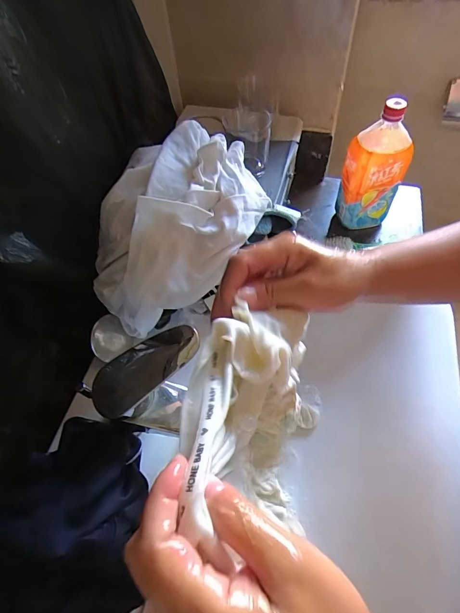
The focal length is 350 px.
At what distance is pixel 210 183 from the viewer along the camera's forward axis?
1.273ft

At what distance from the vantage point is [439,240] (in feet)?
0.956

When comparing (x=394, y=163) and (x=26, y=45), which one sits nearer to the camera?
(x=26, y=45)

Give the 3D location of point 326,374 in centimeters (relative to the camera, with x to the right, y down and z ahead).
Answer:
(14.2, 10.0, 51.8)

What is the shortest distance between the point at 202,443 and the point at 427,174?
134.8 centimetres

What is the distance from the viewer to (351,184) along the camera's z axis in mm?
610

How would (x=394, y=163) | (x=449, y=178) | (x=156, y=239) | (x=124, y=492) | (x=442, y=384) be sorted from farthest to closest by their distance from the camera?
(x=449, y=178) → (x=394, y=163) → (x=442, y=384) → (x=156, y=239) → (x=124, y=492)

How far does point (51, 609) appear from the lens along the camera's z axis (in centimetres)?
25.6

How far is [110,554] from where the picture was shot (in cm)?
27.1

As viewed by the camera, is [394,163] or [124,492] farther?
[394,163]

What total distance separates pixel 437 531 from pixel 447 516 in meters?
0.024

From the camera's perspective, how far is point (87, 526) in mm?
273

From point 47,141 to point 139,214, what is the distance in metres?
0.096

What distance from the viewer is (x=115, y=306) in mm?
405

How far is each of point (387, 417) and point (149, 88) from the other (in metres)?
0.618

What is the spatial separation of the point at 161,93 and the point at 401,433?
2.124 ft

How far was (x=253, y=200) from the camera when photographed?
1.378 feet

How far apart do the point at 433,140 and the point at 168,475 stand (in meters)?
1.300

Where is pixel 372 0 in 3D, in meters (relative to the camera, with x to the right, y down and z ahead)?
(0.326, -0.701, 0.805)

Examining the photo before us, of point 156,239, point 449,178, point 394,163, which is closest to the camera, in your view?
point 156,239

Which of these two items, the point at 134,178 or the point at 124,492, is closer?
the point at 124,492

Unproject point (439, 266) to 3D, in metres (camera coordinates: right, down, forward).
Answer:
(0.165, -0.031, 0.278)

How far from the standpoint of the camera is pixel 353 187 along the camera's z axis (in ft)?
2.006
